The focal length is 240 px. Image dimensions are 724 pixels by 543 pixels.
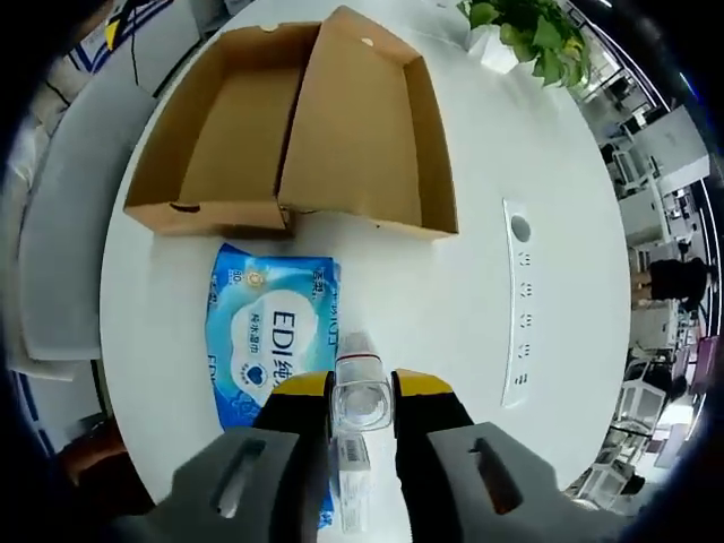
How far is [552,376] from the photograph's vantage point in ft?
0.852

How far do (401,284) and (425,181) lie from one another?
11.6 centimetres

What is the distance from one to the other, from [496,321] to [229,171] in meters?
0.363

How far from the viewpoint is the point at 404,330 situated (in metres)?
0.235

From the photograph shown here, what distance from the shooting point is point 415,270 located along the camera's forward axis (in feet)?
0.808

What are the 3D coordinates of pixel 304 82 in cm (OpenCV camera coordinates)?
(-5.2, -16.8, 16.3)

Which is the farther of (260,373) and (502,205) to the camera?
(502,205)

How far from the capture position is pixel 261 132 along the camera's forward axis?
0.240m

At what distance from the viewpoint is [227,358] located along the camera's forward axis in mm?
171

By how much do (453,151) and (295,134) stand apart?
8.76 inches

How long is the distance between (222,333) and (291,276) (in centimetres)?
8.0

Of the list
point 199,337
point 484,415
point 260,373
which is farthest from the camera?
point 484,415

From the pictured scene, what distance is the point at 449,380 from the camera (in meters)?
0.235

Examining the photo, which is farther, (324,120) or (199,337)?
(199,337)

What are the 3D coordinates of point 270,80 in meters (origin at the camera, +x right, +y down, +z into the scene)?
(-0.136, -0.277, 0.254)

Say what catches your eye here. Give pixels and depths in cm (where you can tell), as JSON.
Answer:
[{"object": "potted green plant", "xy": [532, 34]}, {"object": "shoe box", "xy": [368, 141], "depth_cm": 20.7}, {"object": "clear bottle", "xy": [360, 396]}, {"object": "wipes pack", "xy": [272, 334], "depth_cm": 17.8}]

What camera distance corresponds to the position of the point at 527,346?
25.7cm

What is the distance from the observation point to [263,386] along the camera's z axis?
0.171 metres
